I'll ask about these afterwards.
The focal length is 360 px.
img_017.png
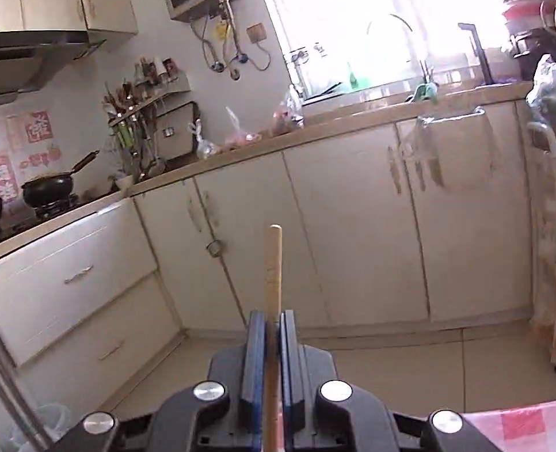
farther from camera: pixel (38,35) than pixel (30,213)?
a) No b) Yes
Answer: a
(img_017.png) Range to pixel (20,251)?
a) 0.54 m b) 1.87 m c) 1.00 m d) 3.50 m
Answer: c
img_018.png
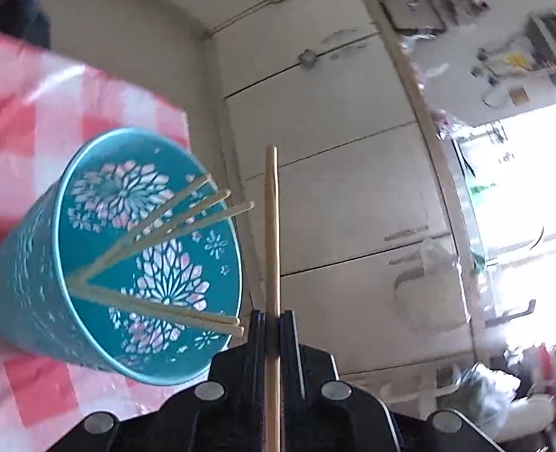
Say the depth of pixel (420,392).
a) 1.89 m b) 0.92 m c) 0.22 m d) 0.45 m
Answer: b
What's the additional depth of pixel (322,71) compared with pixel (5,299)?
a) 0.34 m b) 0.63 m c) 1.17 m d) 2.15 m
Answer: c
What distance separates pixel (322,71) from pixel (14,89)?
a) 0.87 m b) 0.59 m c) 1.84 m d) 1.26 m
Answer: d
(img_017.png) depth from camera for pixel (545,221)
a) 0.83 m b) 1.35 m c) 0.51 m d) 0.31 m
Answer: a
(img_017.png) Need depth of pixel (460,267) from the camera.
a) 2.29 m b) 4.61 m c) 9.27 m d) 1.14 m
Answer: d
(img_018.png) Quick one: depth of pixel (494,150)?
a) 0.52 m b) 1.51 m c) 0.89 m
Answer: b
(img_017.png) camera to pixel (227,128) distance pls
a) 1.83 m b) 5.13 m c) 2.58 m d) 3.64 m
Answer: a
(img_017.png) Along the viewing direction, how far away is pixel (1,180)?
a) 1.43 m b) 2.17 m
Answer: a
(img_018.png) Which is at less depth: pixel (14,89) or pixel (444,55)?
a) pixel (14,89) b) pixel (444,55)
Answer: a
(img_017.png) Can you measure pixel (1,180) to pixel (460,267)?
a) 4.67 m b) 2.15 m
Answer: b
